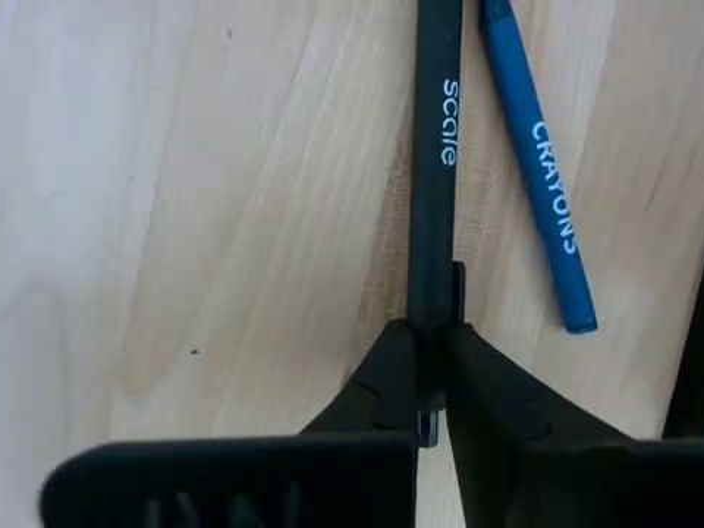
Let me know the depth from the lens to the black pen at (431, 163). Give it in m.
About 0.089 m.
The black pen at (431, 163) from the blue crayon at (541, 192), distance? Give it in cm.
About 2.3 cm.
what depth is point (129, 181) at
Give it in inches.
About 3.4 in.
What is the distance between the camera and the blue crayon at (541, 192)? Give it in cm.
About 9.2 cm.
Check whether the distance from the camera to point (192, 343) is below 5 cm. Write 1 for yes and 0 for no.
0
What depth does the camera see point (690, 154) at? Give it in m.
About 0.097 m.
